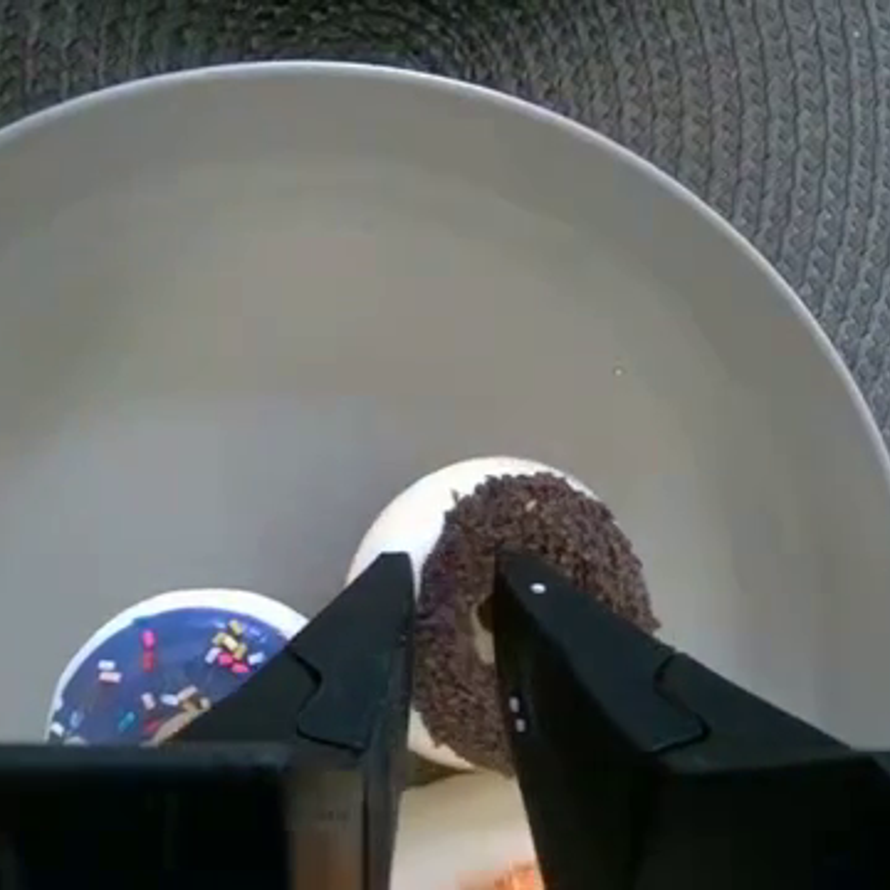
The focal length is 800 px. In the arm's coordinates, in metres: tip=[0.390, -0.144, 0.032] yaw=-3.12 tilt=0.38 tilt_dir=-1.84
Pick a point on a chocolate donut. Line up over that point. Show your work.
Chocolate donut: at (569, 537)
Spot straight below the gripper: (453, 591)
Gap right in the picture ≈ 0.017 m
Gap up in the picture ≈ 0.008 m
Picture right, in the arm's axes = (cos(yaw), sin(yaw)) = (cos(-3.12), sin(-3.12)) = (-1.000, -0.022)
Picture up, in the arm's axes = (-sin(yaw), cos(yaw)) = (0.022, -1.000)
Move = gap right × picture right + gap up × picture up = 0.017 × (-1.000, -0.022) + 0.008 × (0.022, -1.000) = (-0.017, -0.008) m
Goal = tip + move = (0.390, -0.144) + (-0.017, -0.008) = (0.373, -0.152) m
Distance to move = √((-0.017)² + (-0.008)²) = 0.019 m
Lined up before moving (within 0.02 m)? 0.019 < 0.02, so yes
